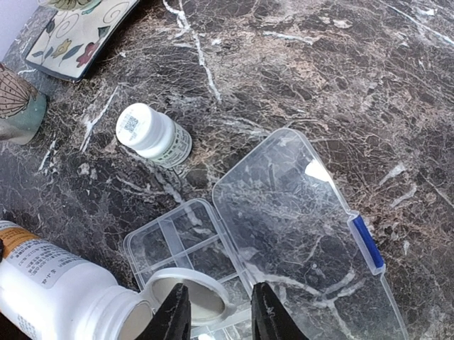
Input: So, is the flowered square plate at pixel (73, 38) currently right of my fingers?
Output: Nope.
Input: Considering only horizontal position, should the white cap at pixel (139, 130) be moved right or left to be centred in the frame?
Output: Right.
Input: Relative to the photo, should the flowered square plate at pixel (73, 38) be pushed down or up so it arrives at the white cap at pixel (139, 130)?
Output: Down.
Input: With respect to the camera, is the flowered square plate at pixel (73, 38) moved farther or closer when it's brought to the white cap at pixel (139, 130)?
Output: Closer.
